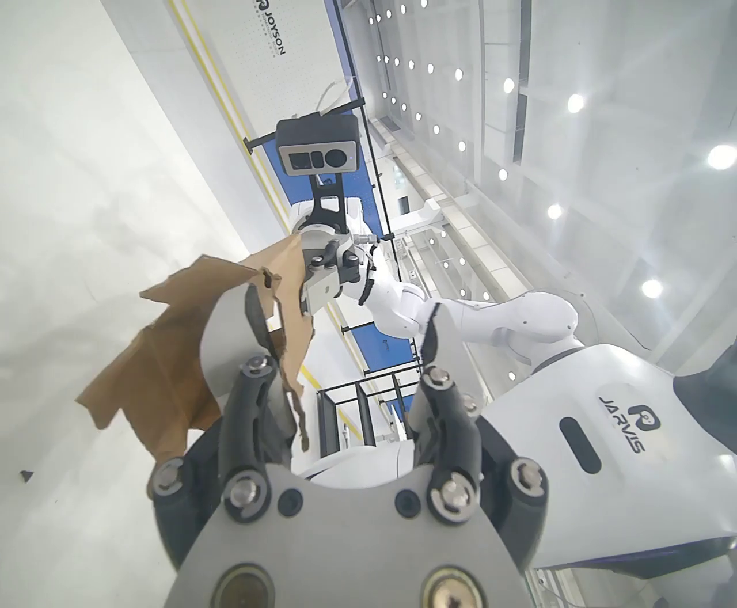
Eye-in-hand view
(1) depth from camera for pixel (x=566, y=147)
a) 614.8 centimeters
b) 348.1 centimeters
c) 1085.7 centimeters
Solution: b
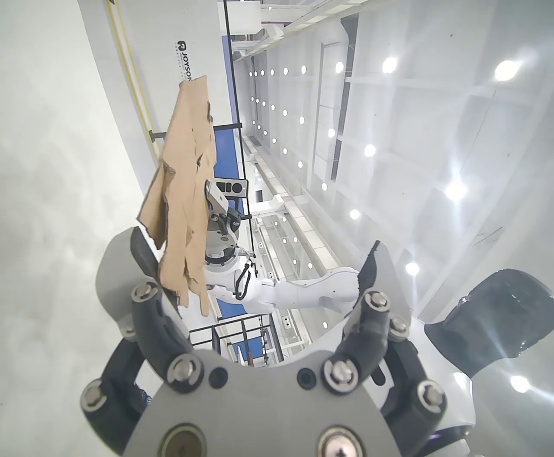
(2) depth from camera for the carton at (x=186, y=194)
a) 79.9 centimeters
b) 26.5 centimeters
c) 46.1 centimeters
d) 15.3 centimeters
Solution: d
